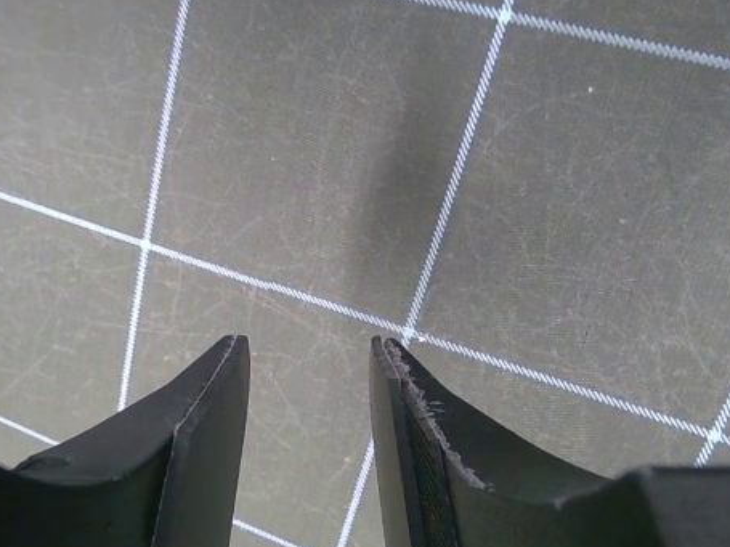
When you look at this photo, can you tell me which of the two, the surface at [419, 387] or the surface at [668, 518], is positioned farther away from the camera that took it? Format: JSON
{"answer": "surface at [419, 387]"}
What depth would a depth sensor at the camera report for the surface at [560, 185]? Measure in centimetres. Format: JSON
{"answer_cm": 20.4}
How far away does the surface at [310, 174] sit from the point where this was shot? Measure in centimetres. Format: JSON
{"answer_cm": 22.2}
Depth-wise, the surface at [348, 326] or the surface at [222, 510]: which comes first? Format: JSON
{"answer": "surface at [222, 510]"}
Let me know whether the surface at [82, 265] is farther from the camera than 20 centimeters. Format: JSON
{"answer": true}
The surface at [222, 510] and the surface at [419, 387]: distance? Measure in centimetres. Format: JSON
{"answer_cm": 4.1}
